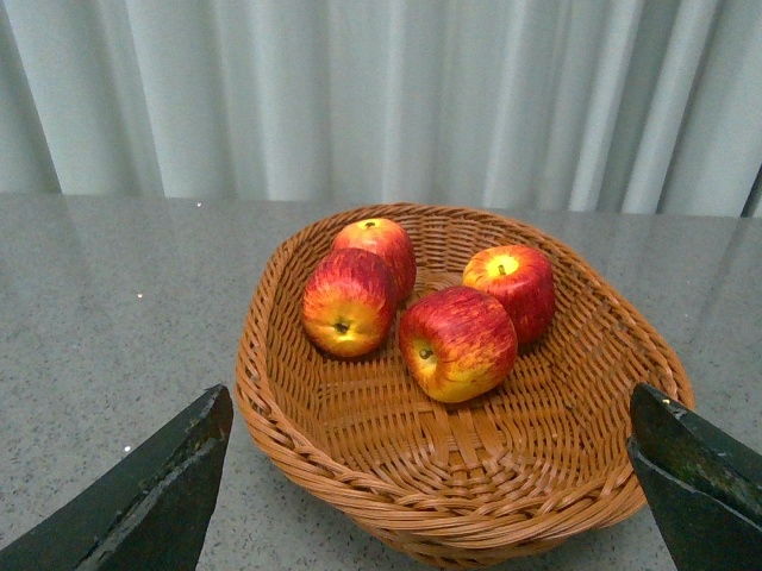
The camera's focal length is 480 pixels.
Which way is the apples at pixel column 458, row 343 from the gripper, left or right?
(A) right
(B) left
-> A
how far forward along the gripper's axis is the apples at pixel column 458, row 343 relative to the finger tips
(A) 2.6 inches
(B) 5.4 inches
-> B
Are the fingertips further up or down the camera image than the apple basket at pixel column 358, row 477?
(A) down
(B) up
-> B
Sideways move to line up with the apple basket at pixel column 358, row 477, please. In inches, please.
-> Left: 0.7 inches.
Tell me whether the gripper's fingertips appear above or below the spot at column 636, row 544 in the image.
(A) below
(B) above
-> B
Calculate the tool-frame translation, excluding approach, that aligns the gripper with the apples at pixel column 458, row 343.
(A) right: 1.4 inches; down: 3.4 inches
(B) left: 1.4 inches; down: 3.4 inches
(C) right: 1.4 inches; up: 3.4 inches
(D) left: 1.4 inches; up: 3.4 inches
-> A
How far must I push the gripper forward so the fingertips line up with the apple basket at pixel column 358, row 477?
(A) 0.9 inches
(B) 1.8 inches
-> B
